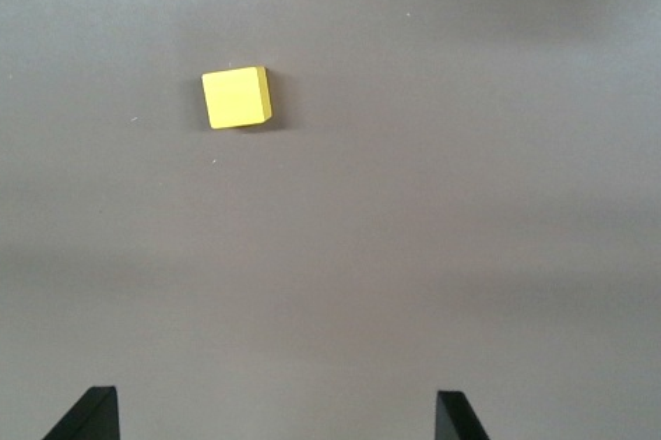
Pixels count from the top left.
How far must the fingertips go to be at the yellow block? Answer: 35.2 centimeters
